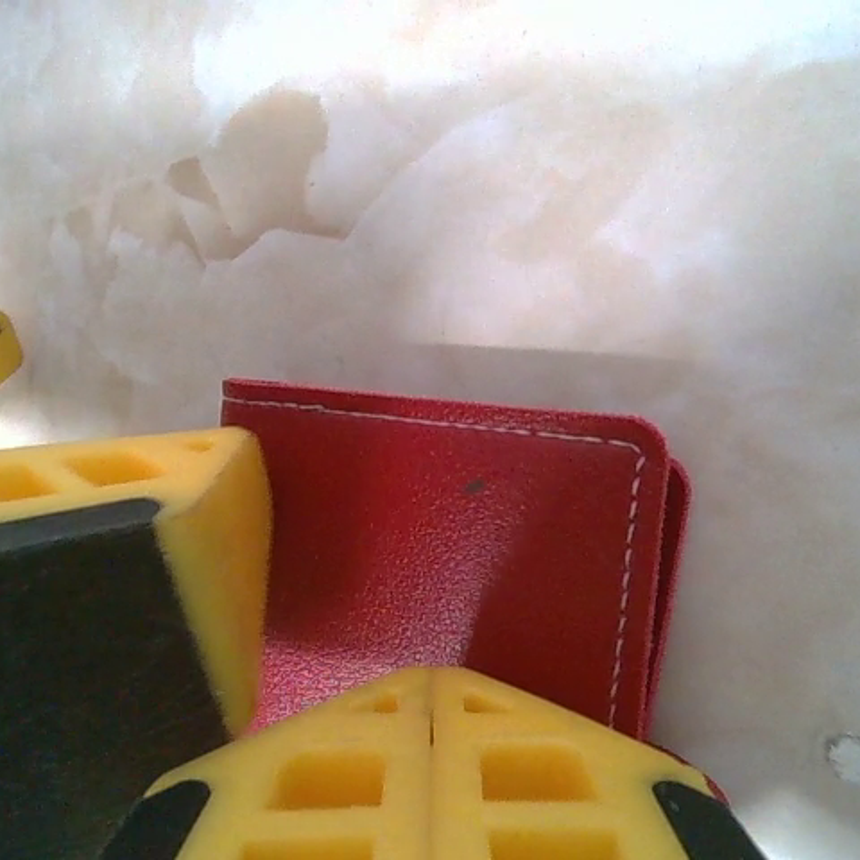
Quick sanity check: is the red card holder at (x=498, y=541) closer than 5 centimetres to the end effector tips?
yes
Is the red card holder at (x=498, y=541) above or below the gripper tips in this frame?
above
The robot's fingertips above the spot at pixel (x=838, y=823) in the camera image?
yes
